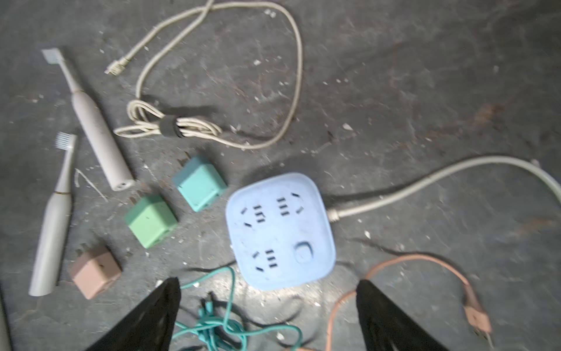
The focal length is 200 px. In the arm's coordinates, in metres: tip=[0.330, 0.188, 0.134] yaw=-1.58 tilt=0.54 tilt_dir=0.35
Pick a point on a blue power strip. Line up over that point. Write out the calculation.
Blue power strip: pixel (280, 231)
Spot straight below the gripper: (291, 237)
Gap right in the image: about -0.010 m
Gap up in the image: about 0.005 m
Image right, in the arm's axes = (cos(yaw), sin(yaw)) = (cos(-1.58), sin(-1.58)) = (-0.009, -1.000)
Image up, in the arm's axes = (-sin(yaw), cos(yaw)) = (1.000, -0.009)
Move = gap right * image right + gap up * image up = -0.010 * (-0.009, -1.000) + 0.005 * (1.000, -0.009) = (0.005, 0.010) m
New position = tip + move = (0.330, 0.188) + (0.005, 0.010) = (0.335, 0.198) m
Length of the move = sqrt(0.005^2 + 0.010^2) = 0.011 m
Already lined up (within 0.02 m)? 0.011 < 0.02, so yes
